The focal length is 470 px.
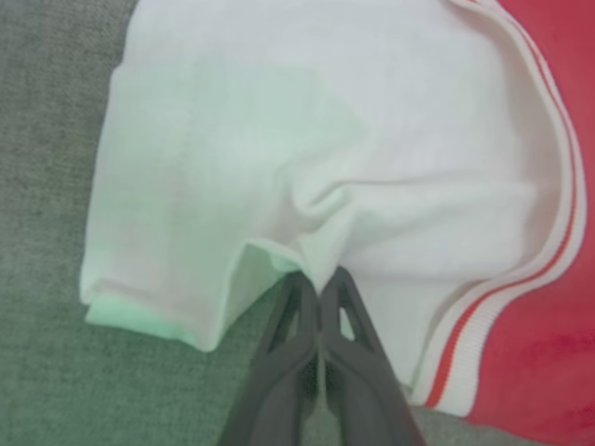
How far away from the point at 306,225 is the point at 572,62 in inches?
4.15

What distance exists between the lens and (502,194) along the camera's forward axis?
12.6cm

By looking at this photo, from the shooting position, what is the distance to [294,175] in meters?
0.112

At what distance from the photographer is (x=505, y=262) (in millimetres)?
125

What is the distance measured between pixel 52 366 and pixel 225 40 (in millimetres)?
86

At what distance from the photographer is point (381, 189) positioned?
0.379 feet

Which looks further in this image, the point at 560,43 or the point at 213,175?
the point at 560,43

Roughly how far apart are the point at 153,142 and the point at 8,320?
50 mm

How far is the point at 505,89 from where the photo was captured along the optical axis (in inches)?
5.24

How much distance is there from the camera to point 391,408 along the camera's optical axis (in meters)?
0.068

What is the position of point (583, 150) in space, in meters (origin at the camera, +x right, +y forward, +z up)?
(0.088, 0.136, 0.022)

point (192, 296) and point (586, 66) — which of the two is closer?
point (192, 296)

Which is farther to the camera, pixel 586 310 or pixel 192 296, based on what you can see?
pixel 586 310

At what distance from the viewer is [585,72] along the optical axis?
5.56 inches

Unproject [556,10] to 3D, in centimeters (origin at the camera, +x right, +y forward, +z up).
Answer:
(8.4, 14.0, 6.9)

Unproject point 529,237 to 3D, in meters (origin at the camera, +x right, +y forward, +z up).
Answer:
(0.065, 0.126, -0.004)

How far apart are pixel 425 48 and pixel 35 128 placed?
0.338 feet

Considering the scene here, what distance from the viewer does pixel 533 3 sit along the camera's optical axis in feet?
0.454

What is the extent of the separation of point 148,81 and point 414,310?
87mm

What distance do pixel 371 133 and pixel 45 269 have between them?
0.277 ft

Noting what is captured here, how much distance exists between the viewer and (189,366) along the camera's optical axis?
114 mm
